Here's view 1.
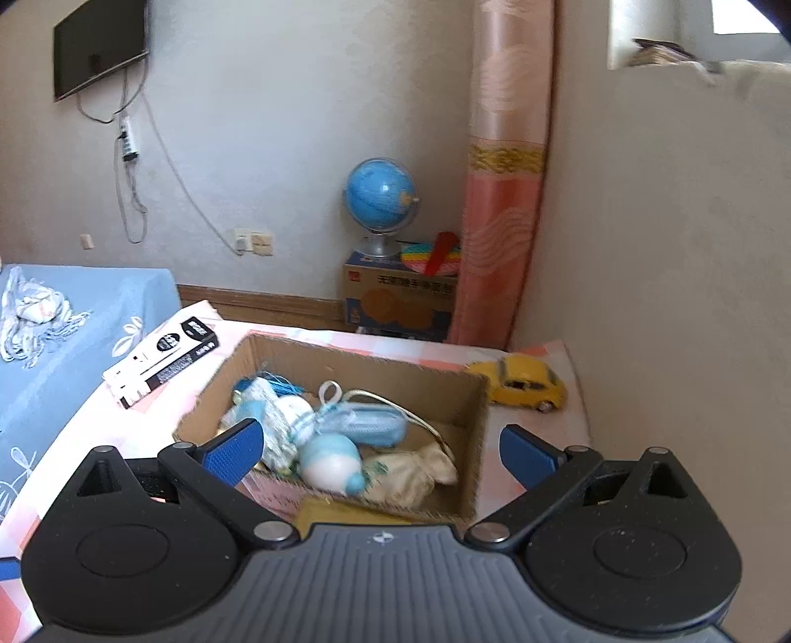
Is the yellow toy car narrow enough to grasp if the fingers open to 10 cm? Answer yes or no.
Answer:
yes
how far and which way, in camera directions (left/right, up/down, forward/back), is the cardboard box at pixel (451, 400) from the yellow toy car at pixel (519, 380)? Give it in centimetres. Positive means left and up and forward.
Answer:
(7.5, -1.4, -2.7)
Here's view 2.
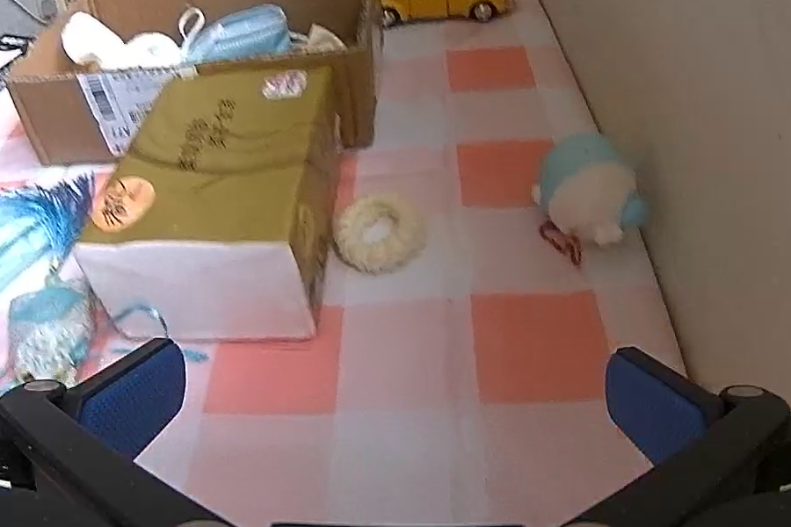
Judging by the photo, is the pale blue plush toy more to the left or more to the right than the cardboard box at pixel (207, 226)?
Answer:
right
